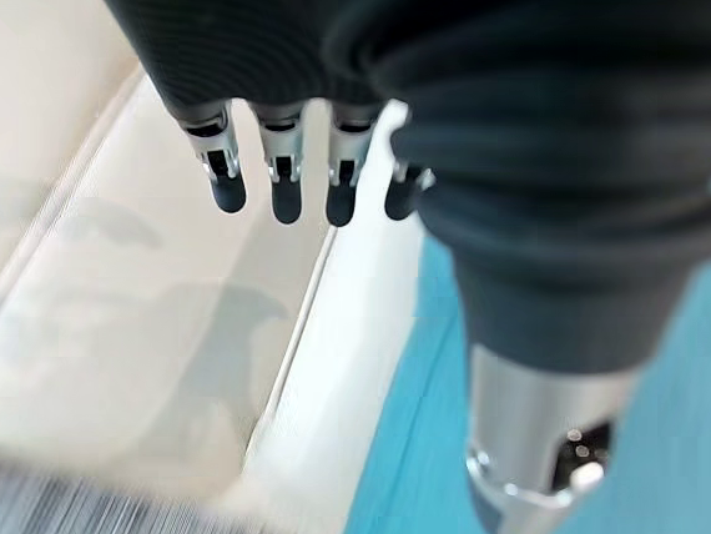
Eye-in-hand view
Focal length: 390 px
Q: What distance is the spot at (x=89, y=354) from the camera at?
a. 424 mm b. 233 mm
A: b. 233 mm
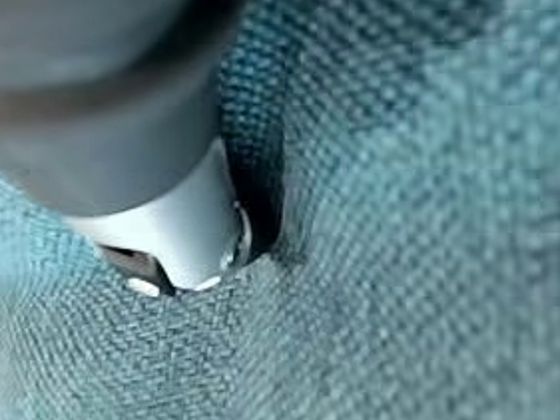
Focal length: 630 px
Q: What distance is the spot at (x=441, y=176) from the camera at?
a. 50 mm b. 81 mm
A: b. 81 mm
